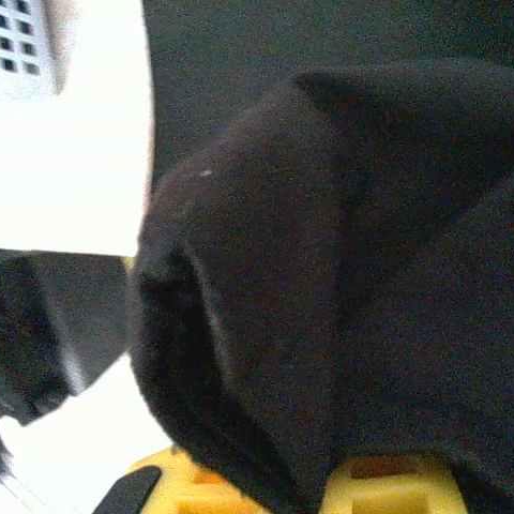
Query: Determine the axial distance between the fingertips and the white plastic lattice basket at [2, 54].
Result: 0.174 meters.
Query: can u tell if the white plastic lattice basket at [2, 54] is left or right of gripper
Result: Left.
